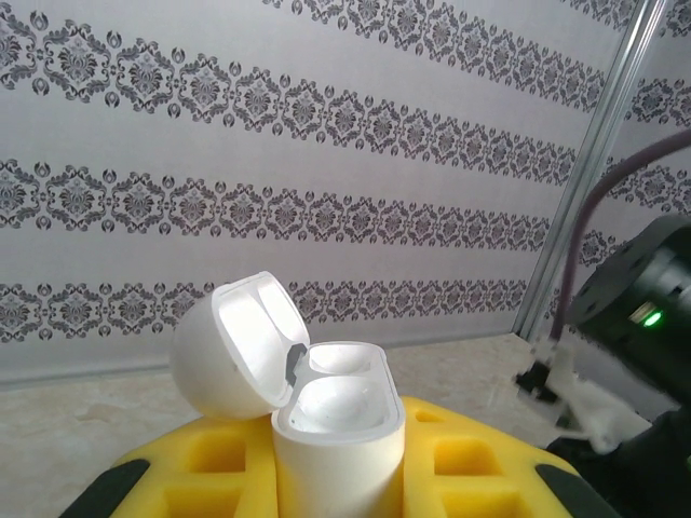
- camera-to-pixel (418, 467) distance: 0.063 metres
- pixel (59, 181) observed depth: 0.432 metres
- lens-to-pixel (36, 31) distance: 0.382 metres
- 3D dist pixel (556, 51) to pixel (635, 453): 0.665 metres
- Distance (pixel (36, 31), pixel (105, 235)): 0.201 metres
